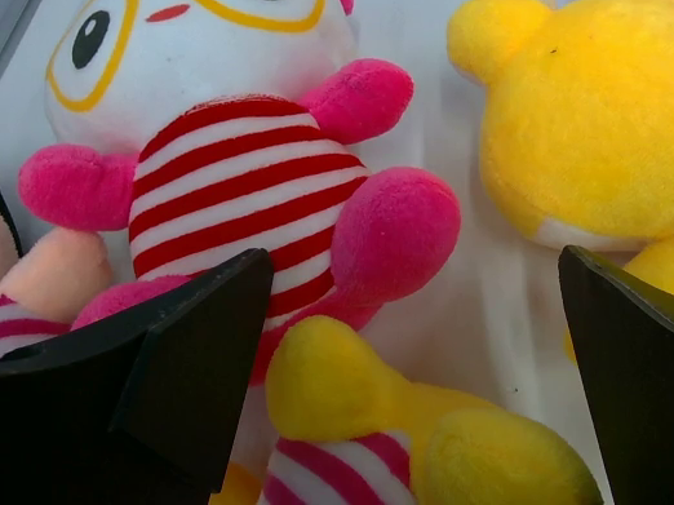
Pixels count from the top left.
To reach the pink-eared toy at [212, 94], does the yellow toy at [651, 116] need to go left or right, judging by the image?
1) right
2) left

2

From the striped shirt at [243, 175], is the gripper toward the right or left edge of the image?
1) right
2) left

1

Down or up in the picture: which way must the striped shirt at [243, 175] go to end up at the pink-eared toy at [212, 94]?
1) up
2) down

1

